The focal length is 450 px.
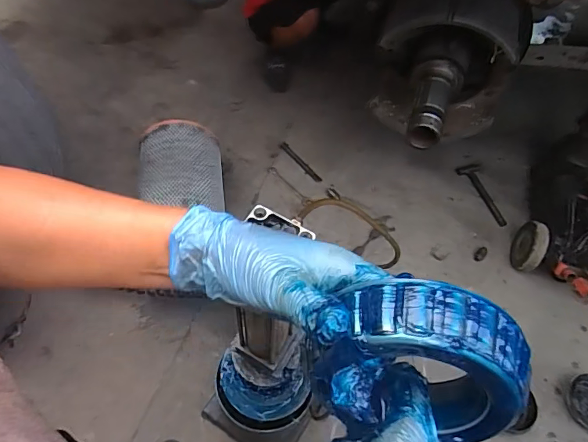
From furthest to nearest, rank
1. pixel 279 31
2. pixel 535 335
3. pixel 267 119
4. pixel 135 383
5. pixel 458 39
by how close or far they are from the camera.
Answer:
1. pixel 267 119
2. pixel 279 31
3. pixel 535 335
4. pixel 135 383
5. pixel 458 39

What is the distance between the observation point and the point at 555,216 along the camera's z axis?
1.57 metres

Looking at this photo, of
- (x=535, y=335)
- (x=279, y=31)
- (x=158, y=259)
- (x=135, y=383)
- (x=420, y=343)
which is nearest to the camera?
(x=420, y=343)

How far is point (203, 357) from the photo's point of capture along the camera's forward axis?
1366 millimetres

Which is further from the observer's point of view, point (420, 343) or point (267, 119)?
point (267, 119)

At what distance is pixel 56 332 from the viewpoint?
1361 millimetres

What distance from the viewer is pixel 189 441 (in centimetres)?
124.1

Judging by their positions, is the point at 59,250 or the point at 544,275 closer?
the point at 59,250

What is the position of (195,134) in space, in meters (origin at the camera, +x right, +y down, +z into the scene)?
(-0.331, -0.290, 1.500)

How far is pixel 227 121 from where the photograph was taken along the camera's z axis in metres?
1.85

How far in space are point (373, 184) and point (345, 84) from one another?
467 mm

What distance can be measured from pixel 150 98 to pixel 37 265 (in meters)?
1.69

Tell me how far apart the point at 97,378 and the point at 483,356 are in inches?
52.32

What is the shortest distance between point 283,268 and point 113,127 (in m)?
1.83

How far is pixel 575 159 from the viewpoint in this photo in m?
1.57

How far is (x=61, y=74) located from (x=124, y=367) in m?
1.35

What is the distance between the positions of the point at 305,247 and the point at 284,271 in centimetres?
2.6

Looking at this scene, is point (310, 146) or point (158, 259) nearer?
point (158, 259)

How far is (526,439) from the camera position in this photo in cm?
129.3

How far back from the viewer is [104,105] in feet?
6.15

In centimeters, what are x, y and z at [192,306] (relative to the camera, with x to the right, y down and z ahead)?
(-33.0, 27.7, 145.2)

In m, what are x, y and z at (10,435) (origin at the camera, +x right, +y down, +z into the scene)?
(-0.148, 0.112, 0.232)

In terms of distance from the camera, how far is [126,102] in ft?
6.14
